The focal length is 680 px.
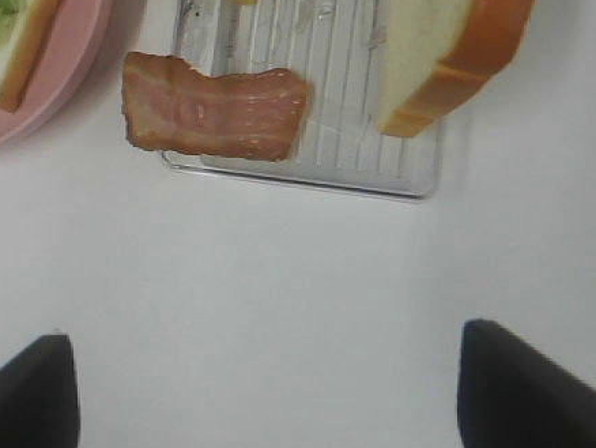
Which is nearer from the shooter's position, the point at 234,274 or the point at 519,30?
the point at 519,30

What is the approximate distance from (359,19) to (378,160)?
0.251ft

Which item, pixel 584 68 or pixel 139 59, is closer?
pixel 139 59

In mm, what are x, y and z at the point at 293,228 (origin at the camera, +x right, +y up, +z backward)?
(-3, -2, -363)

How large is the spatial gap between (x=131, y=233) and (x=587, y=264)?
0.773 feet

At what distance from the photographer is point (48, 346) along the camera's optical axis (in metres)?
0.107

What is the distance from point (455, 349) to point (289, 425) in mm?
93

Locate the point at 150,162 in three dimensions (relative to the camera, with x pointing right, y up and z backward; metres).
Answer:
(-0.082, 0.034, -0.374)

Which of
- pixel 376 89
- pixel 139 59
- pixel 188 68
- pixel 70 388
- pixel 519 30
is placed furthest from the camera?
pixel 376 89

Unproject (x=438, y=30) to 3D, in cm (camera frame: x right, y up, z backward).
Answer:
(5.3, 7.3, -25.9)

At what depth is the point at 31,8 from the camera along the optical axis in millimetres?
360

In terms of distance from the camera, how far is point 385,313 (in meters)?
0.355

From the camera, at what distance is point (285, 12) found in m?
0.369

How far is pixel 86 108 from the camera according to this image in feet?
1.246

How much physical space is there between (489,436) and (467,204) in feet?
0.829

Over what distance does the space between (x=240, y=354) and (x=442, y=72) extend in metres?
0.185

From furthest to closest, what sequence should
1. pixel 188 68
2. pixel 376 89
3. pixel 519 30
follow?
1. pixel 376 89
2. pixel 188 68
3. pixel 519 30

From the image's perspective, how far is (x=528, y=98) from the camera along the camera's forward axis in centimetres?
35.3

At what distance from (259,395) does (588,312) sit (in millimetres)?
169

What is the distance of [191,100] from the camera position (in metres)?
0.331

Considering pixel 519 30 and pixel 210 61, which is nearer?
pixel 519 30

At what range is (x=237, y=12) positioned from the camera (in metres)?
0.369

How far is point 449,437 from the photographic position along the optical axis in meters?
0.348
